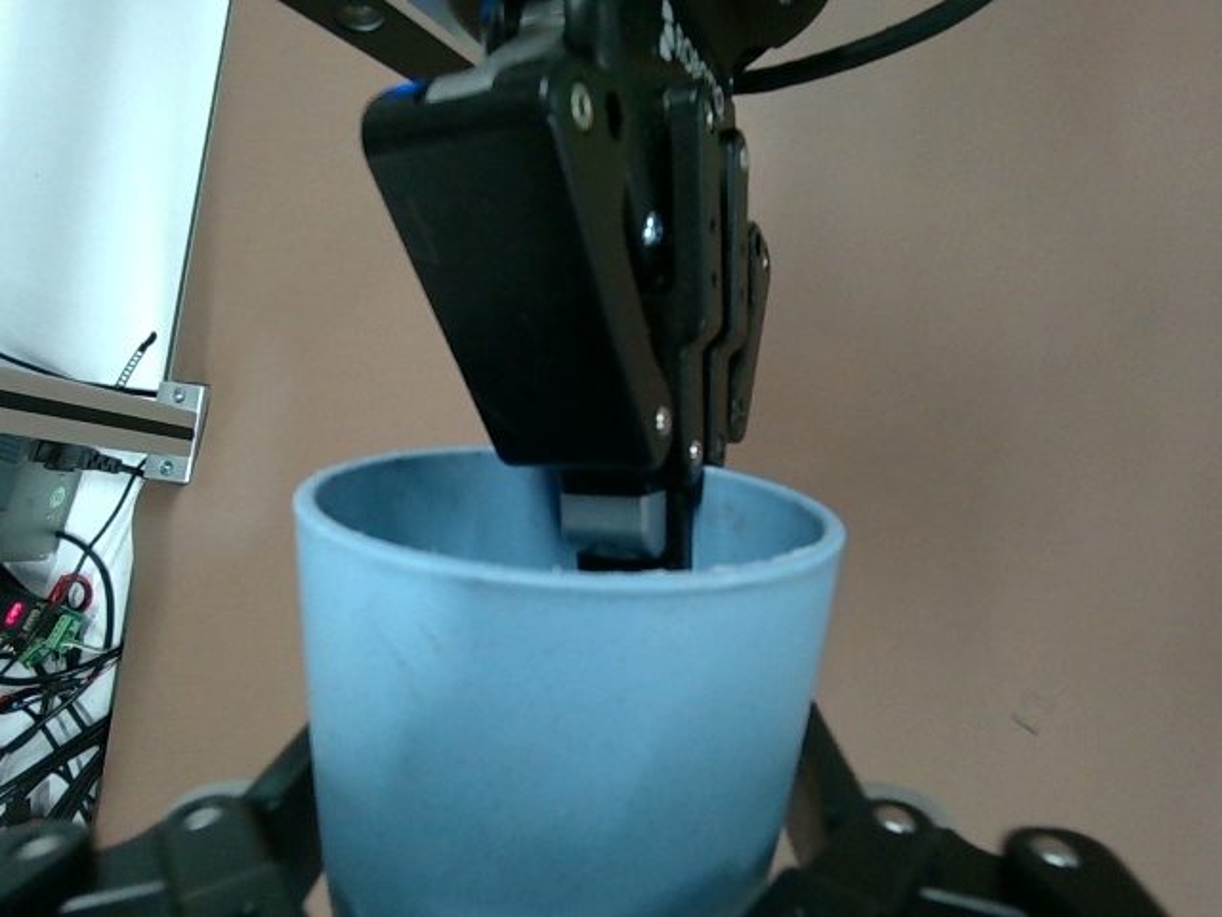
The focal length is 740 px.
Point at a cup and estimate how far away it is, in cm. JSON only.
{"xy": [545, 736], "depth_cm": 9.4}
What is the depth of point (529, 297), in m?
0.119
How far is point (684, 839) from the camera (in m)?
0.103
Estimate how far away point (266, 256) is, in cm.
60.3
